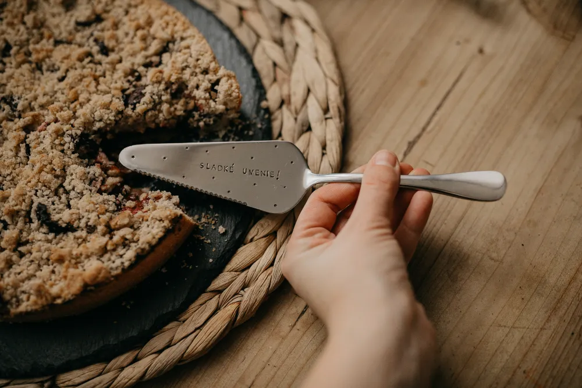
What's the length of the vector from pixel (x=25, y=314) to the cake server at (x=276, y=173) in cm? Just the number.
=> 16.9
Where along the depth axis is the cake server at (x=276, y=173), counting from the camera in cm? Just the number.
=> 35.6
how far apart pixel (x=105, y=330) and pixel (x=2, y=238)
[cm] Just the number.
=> 8.2
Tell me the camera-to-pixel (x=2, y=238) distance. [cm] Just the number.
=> 33.7
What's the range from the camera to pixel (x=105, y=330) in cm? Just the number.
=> 34.5
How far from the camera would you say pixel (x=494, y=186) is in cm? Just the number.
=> 32.3
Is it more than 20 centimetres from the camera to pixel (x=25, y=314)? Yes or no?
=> Yes.
